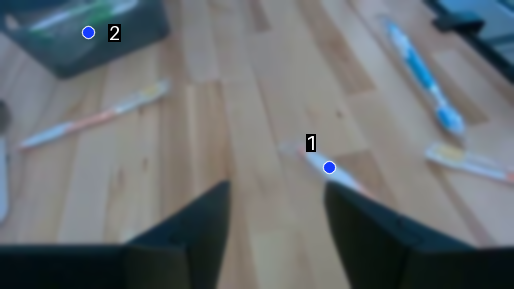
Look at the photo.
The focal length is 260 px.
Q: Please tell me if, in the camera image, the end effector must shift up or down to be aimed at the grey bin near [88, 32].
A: Up
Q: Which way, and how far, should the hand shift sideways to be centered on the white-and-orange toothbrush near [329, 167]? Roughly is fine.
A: Right by 6 cm
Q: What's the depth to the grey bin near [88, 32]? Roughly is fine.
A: ~34 cm
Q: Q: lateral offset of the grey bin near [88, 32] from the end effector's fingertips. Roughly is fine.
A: Left by 24 cm
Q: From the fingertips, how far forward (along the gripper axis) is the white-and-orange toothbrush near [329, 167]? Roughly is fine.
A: ~13 cm
